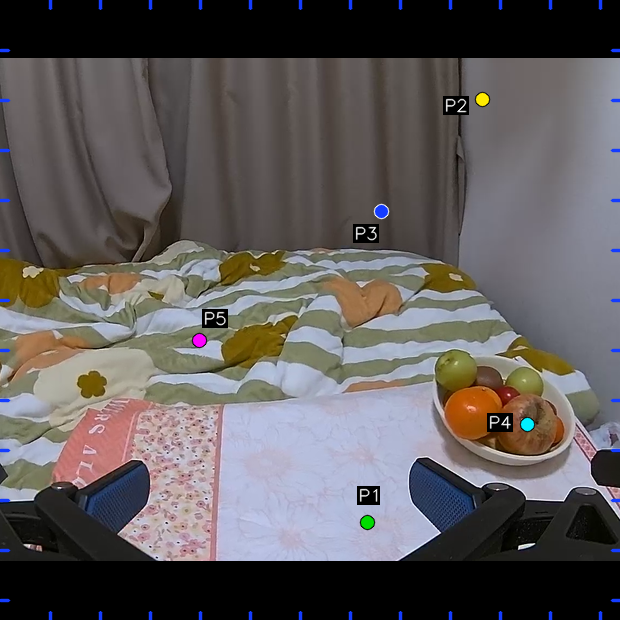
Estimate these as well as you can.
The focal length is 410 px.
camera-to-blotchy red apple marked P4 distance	37.2 centimetres
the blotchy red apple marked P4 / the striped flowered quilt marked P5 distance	73.9 centimetres
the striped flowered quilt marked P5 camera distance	92.4 centimetres
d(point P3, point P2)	62.5 centimetres
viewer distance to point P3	160.2 centimetres
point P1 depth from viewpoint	34.4 centimetres
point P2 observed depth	119.9 centimetres
